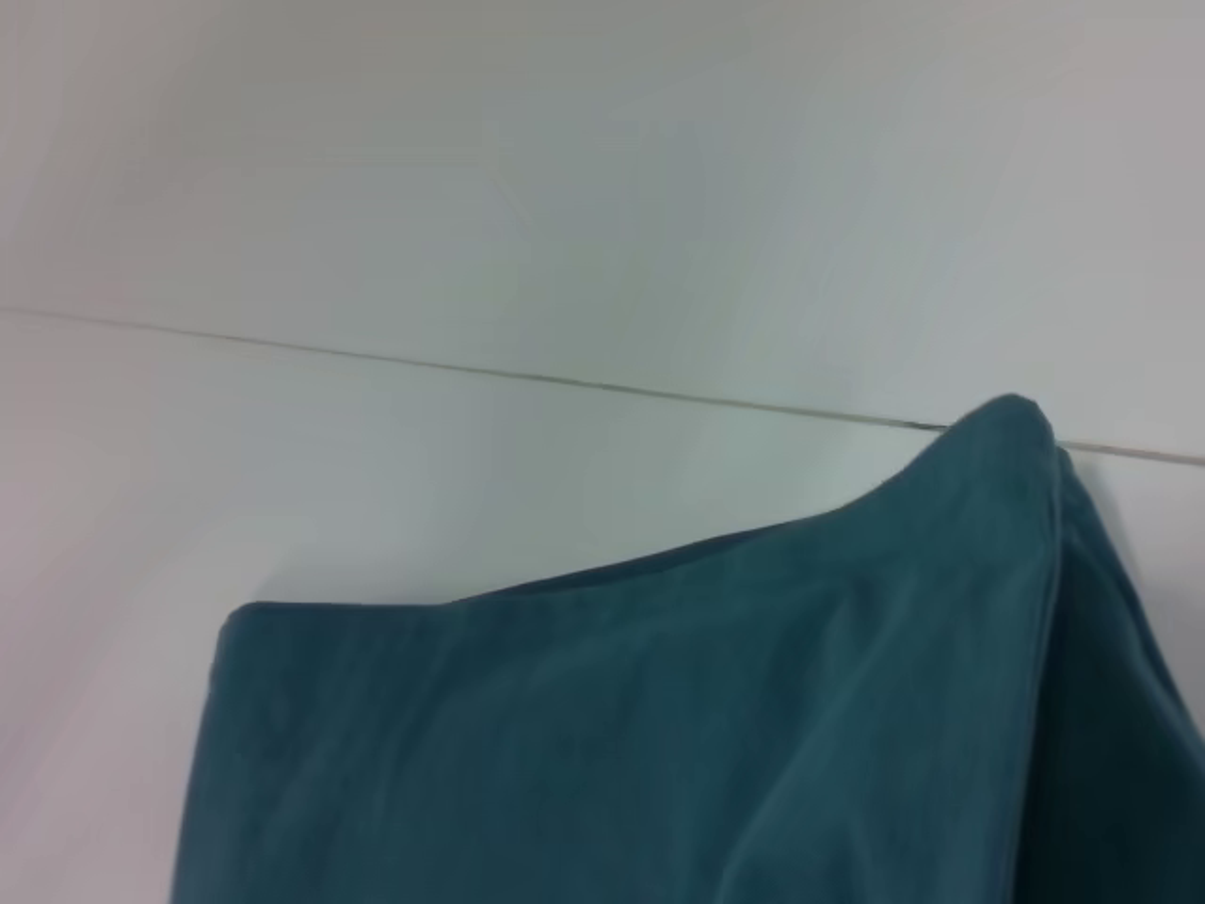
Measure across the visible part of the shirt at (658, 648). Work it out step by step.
Actual span: about 28.0 cm
Edge pixels: (217, 648), (1156, 648)
Apparent span = 1156 - 217 = 939 px
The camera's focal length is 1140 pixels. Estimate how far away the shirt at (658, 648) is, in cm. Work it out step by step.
Distance = focal length * actual span / apparent span = 1140 * 28.0 / 939 = 34.0 cm
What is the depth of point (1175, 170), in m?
0.392
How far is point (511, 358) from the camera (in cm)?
42.6
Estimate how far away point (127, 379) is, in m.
0.482
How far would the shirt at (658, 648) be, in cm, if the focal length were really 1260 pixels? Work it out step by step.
Distance = focal length * actual span / apparent span = 1260 * 28.0 / 939 = 37.6 cm
